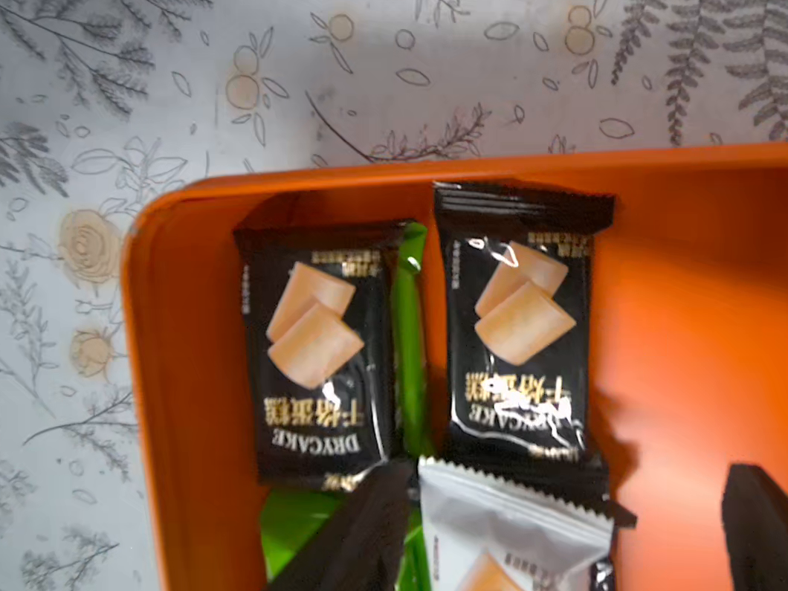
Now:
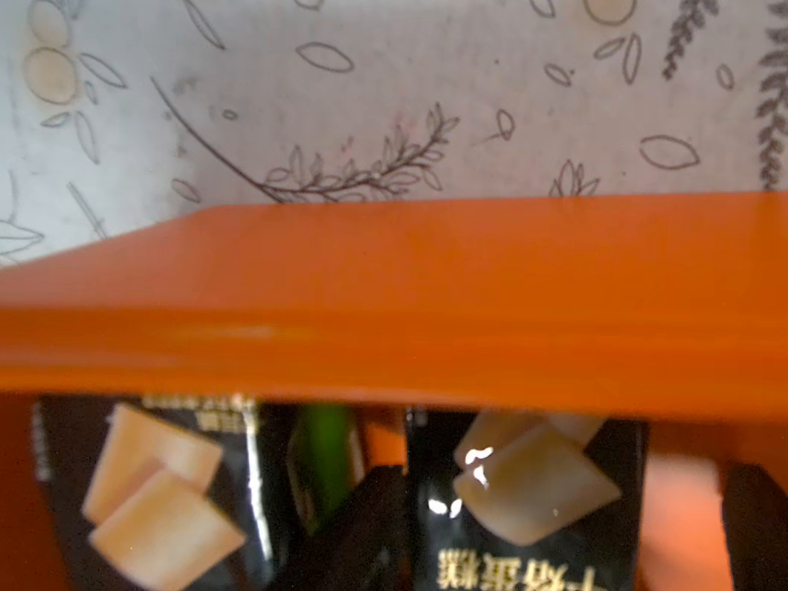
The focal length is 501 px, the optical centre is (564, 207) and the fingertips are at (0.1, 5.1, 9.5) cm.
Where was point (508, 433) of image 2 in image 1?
[508, 289]
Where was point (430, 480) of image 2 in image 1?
[461, 327]
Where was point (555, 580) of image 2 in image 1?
[538, 388]
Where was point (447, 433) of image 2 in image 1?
[471, 293]
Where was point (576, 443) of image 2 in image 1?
[547, 293]
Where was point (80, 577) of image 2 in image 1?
[260, 381]
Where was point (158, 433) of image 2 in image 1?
[318, 279]
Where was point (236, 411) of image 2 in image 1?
[365, 262]
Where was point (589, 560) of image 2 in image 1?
[558, 371]
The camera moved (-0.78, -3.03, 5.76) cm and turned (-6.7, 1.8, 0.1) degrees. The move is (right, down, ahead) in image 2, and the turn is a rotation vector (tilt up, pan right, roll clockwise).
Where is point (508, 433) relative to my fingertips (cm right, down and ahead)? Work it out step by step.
In image 1: (508, 289)
Lens distortion: small
With the camera's turn undone = (508, 289) rotated by (6.7, -1.8, -0.1) degrees = (493, 230)
Disparity in y = 230 - 433 = -203 px
Pixels from centre = 230 - 207 = 23 px
Depth = (focal length × move down - pixels from centre × move ahead) / disparity = (501 × (-3.03) - 23 × 5.76) / (-203) = (-1518.03 - 132.48) / (-203) = -1650.51 / (-203) = 8.1 cm
Right of the camera ≈ -0.9 cm
Down from the camera ≈ 3.4 cm
Offset = (right, down, depth) - fingertips = (-0.9, 3.4, 8.1) - (0.1, 5.1, 9.5) = (-1.0, -1.7, -1.4) cm
Between the fingers? no
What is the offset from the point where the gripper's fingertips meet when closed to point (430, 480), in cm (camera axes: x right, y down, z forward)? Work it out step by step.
In image 1: (461, 327)
Lens distortion: small
With the camera's turn undone = (461, 327) rotated by (6.7, -1.8, -0.1) degrees = (447, 267)
Disparity in y = 267 - 480 = -213 px
Pixels from centre = 267 - 207 = 60 px
Depth = (focal length × move down - pixels from centre × move ahead) / disparity = (501 × (-3.03) - 60 × 5.76) / (-213) = (-1518.03 - 345.6) / (-213) = -1863.63 / (-213) = 8.7 cm
Right of the camera ≈ -2.3 cm
Down from the camera ≈ 4.5 cm
Offset = (right, down, depth) - fingertips = (-2.3, 4.5, 8.7) - (0.1, 5.1, 9.5) = (-2.4, -0.6, -0.8) cm
Between the fingers? maybe
